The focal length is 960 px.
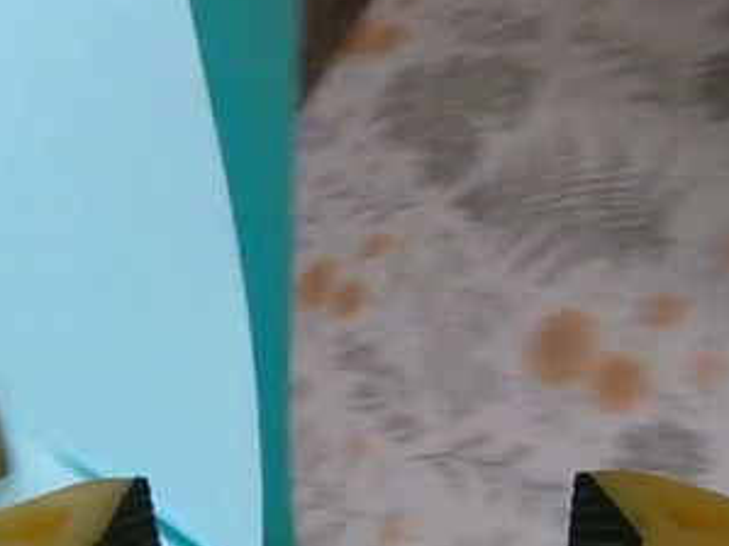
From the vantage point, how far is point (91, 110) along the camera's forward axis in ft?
0.381

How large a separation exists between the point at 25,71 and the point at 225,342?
0.144 ft

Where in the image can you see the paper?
(54, 205)

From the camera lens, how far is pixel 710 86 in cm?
49.0

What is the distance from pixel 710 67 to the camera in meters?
0.495

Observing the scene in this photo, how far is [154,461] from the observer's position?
142 millimetres

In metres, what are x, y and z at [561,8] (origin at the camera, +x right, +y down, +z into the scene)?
(0.127, -0.170, 0.597)

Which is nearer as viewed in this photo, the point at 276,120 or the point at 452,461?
the point at 276,120

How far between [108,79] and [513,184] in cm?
46.7

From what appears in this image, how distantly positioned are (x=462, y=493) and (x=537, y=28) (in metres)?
0.297

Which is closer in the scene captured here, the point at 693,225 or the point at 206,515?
the point at 206,515

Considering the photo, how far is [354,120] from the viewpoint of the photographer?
0.714 metres

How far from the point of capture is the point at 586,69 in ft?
1.838

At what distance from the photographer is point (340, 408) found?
591 millimetres

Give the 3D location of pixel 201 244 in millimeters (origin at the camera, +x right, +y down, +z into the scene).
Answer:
(-20, -4, 115)

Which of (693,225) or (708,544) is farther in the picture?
(693,225)

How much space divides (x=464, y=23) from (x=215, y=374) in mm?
583

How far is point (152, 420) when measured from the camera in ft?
0.452
